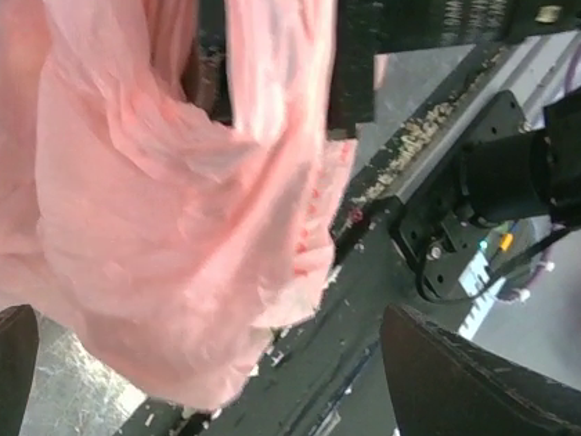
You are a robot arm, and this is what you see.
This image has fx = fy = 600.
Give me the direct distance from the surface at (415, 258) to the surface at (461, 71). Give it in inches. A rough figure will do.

7 inches.

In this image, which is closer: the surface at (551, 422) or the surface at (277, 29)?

The surface at (551, 422).

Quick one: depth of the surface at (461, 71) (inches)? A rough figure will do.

20 inches.

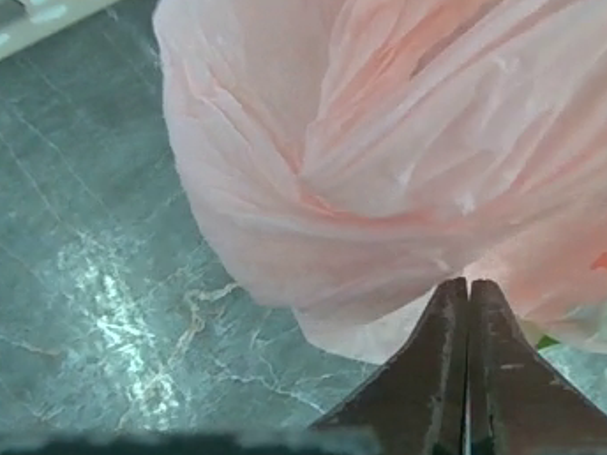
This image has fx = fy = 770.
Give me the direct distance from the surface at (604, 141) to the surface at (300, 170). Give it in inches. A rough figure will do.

2 inches.

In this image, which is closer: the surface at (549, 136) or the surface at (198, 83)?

The surface at (549, 136).

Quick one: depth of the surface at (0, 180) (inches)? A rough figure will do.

9 inches.

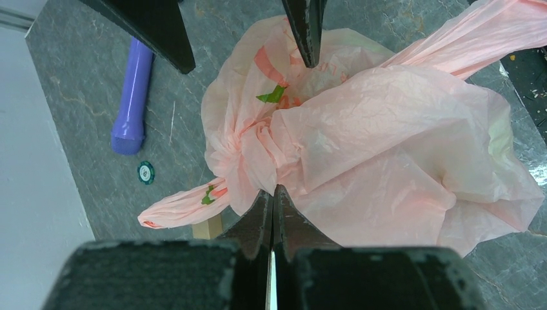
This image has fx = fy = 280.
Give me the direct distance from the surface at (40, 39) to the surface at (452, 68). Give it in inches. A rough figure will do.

30 inches.

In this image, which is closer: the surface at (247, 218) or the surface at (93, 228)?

The surface at (247, 218).

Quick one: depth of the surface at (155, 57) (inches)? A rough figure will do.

17 inches.

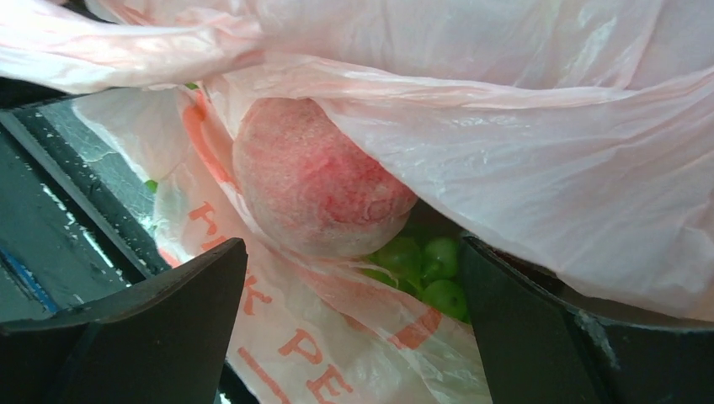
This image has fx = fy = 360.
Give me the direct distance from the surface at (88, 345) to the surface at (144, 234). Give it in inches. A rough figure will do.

8 inches.

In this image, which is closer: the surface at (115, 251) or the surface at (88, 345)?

The surface at (88, 345).

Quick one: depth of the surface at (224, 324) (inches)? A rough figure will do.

5 inches.

